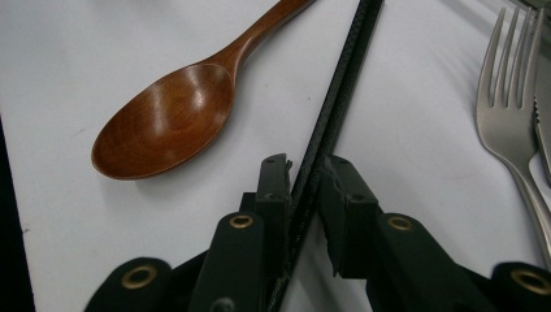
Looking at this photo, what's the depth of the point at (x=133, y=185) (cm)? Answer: 11.8 cm from the camera.
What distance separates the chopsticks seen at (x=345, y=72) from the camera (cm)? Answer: About 13.6 cm from the camera.
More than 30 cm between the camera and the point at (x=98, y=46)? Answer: no
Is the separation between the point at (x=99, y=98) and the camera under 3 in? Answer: no
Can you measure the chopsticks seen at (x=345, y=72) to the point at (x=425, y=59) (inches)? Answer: It comes to 1.6 in.
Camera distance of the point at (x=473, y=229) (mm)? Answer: About 103 mm from the camera.
